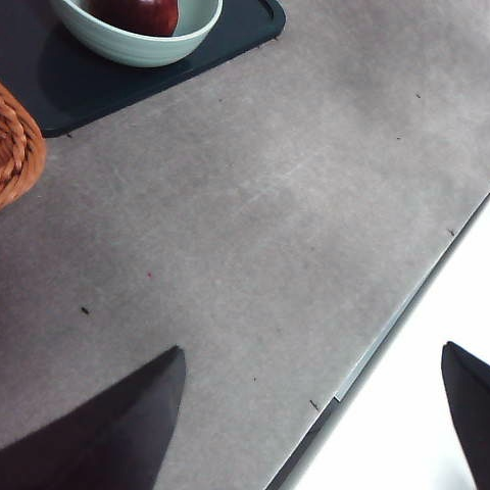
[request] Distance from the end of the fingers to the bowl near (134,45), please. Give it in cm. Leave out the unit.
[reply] 28.2
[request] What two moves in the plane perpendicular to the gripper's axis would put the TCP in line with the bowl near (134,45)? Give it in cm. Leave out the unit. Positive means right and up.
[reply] (-12.3, 8.8)
